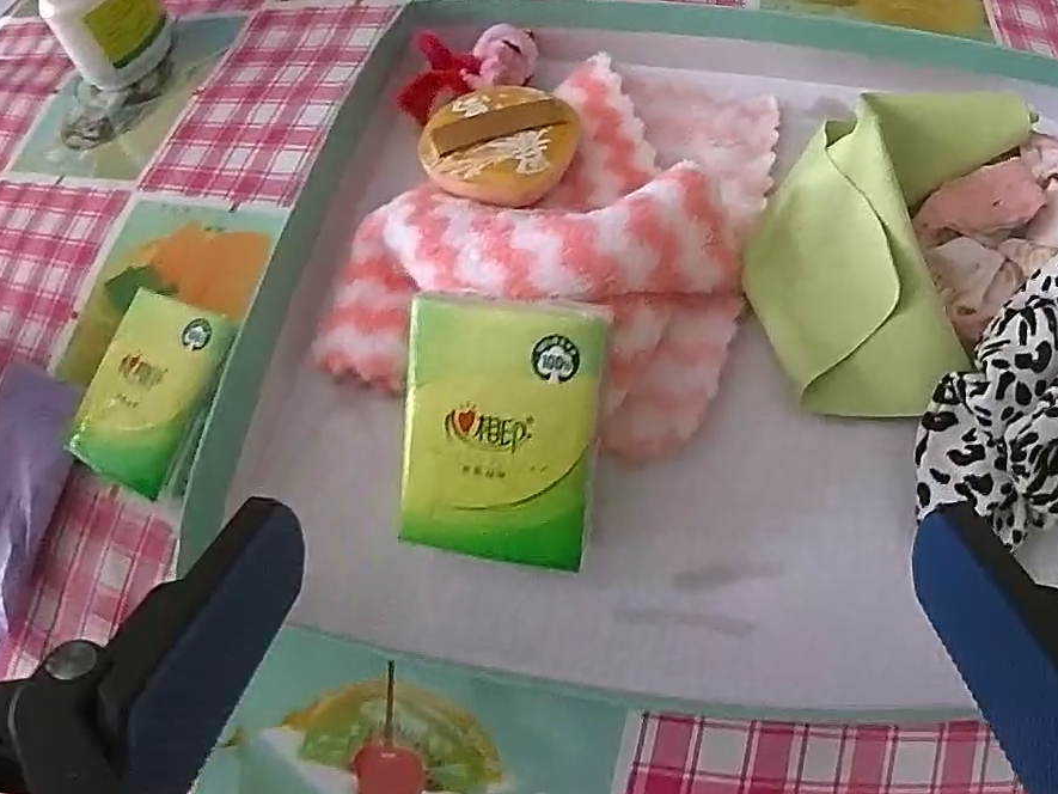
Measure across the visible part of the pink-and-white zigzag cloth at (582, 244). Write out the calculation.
Actual size ≈ 10.6 cm
Endpoints: (403, 193), (737, 289)
Size in pixels = √((737 − 403)² + (289 − 193)²) = 348 px
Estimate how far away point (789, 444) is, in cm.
19.9
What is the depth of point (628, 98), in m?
0.250
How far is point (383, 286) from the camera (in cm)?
21.5
